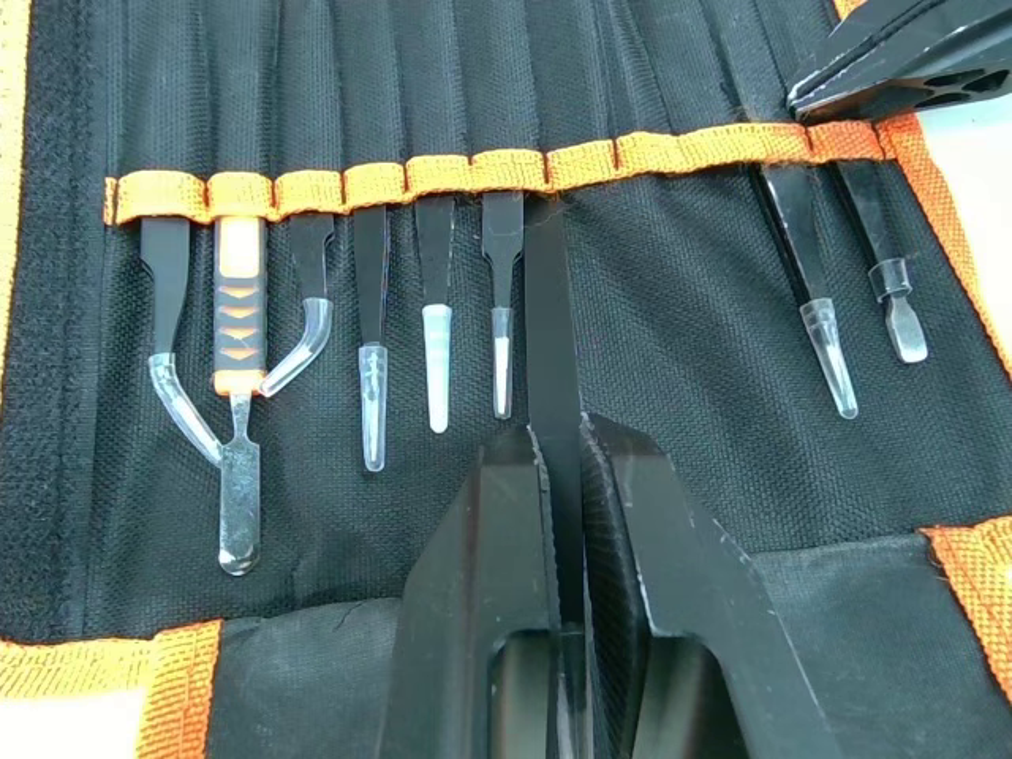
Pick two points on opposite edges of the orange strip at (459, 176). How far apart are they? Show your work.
Real size ≈ 16.2 cm
Edge pixels: (105, 204), (878, 143)
Apparent size = √((878 - 105)² + (204 - 143)²) = 775 px
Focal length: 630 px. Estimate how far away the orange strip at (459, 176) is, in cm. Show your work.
Depth = focal length × real size / apparent size = 630 × 16.2 / 775 = 13.2 cm
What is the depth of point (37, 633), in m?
0.101
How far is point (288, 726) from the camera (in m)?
0.097
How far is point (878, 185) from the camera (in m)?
0.133
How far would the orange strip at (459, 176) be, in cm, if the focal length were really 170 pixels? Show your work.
Depth = focal length × real size / apparent size = 170 × 16.2 / 775 = 3.6 cm
